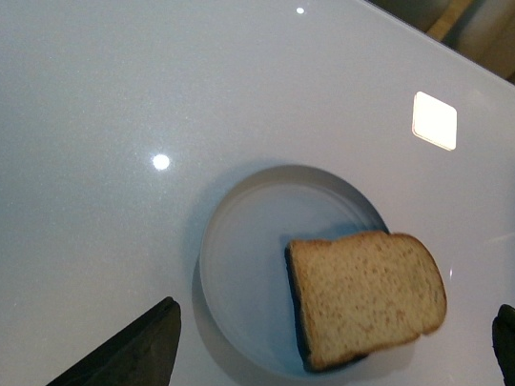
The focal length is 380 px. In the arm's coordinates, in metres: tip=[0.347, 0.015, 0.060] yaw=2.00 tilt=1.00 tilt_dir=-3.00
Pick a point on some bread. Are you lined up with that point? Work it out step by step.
Bread: at (369, 290)
Spot straight below the gripper: (184, 369)
Error right in the image ≈ 0.149 m
Error up in the image ≈ 0.073 m
Image right, in the arm's axes = (cos(yaw), sin(yaw)) = (cos(2.00), sin(2.00)) = (-0.416, 0.909)
Image up, in the arm's axes = (-sin(yaw), cos(yaw)) = (-0.909, -0.416)
Move = error right × image right + error up × image up = 0.149 × (-0.416, 0.909) + 0.073 × (-0.909, -0.416) = (-0.128, 0.105) m
Goal = tip + move = (0.347, 0.015) + (-0.128, 0.105) = (0.219, 0.120) m
Length of the move = √((-0.128)² + 0.105²) = 0.166 m
Lined up (within 0.02 m)? 0.166 ≥ 0.02, so no
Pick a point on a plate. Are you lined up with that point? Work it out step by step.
Plate: at (286, 202)
Spot straight below the gripper: (184, 369)
Error right in the image ≈ 0.076 m
Error up in the image ≈ 0.160 m
Image right, in the arm's axes = (cos(yaw), sin(yaw)) = (cos(2.00), sin(2.00)) = (-0.416, 0.909)
Image up, in the arm's axes = (-sin(yaw), cos(yaw)) = (-0.909, -0.416)
Move = error right × image right + error up × image up = 0.076 × (-0.416, 0.909) + 0.160 × (-0.909, -0.416) = (-0.177, 0.003) m
Goal = tip + move = (0.347, 0.015) + (-0.177, 0.003) = (0.170, 0.018) m
Length of the move = √((-0.177)² + 0.003²) = 0.177 m
Lined up (within 0.02 m)? 0.177 ≥ 0.02, so no
